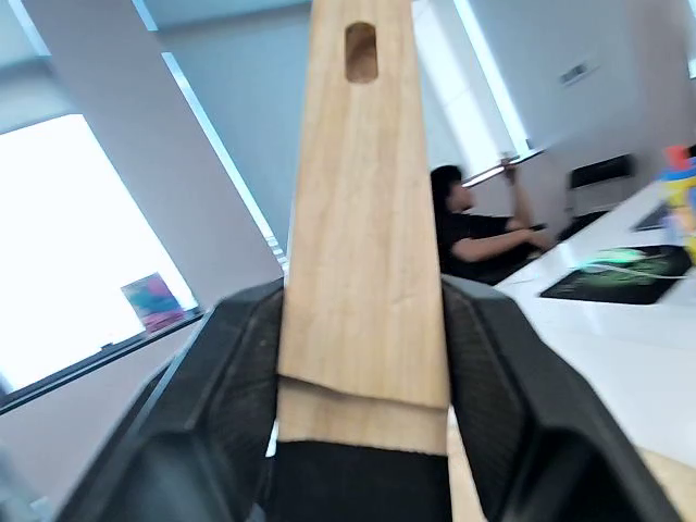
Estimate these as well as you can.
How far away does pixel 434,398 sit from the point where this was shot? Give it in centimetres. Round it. 7
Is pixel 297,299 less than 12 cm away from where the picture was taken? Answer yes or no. Yes
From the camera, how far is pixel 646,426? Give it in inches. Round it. 14
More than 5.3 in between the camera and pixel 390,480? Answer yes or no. No
